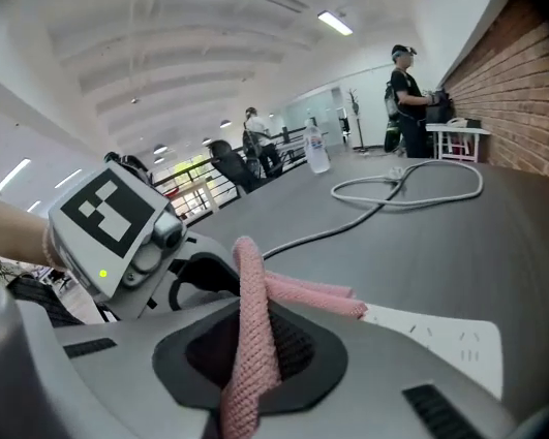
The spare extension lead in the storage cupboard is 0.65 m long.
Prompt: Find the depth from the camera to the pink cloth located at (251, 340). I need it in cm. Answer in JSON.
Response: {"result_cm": 6.8}

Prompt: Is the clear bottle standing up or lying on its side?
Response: It's standing upright.

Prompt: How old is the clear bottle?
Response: Can't tell from a photo.

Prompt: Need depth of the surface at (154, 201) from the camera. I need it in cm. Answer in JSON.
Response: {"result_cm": 11.2}

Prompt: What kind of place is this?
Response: It's a large indoor room with a curved white ceiling and a brick wall on one side.

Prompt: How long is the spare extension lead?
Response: The spare extension lead is 0.65 m long.

